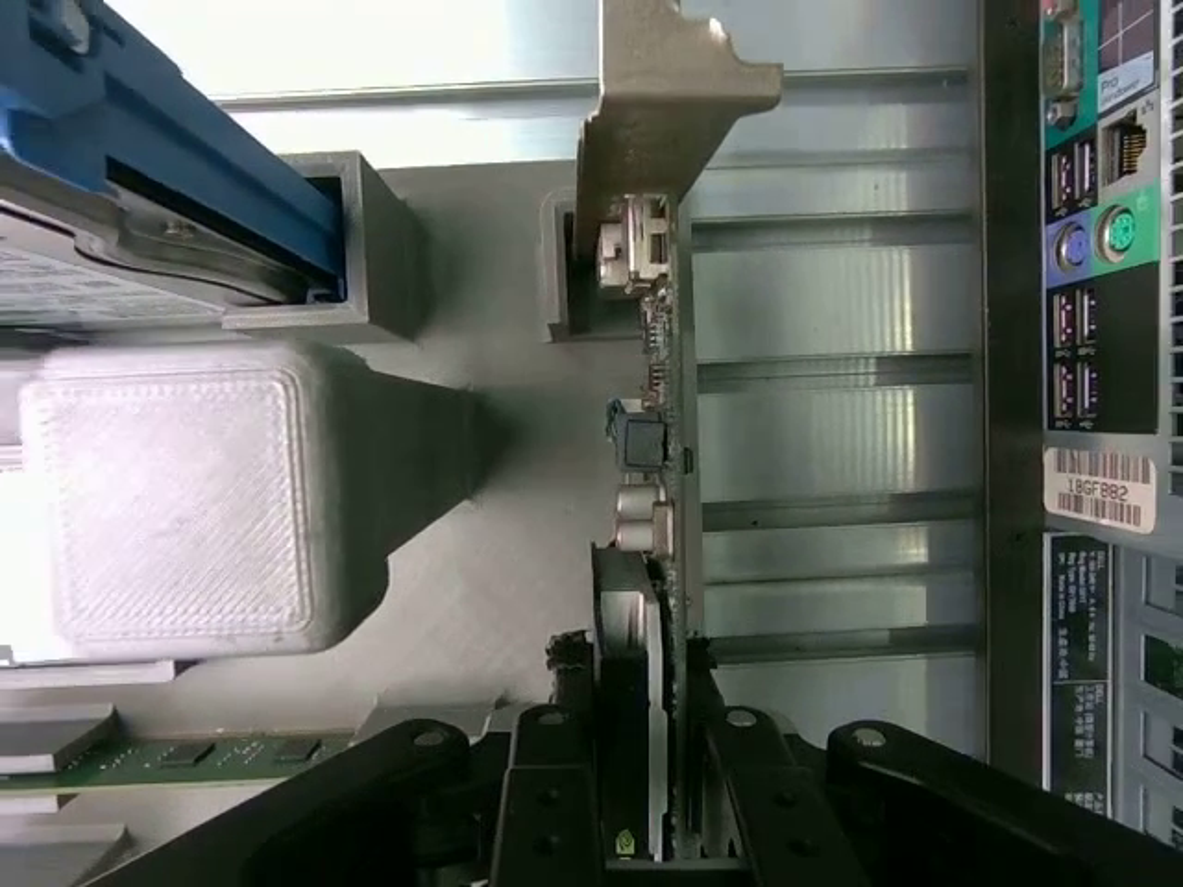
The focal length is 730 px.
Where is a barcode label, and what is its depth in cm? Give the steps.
Pixel: (1098, 488)
Endpoints: (1097, 521), (1103, 453)
Size in the image = sqrt((1103 - 1097)^2 + (521 - 453)^2) = 68 px
Real size ≈ 1.6 cm
Depth = focal length * real size / size in the image = 730 * 1.6 / 68 = 17.2 cm
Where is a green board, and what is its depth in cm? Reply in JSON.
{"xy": [121, 762], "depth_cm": 19.1}
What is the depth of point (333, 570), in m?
0.065
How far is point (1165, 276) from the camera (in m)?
0.150
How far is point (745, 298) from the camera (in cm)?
20.4
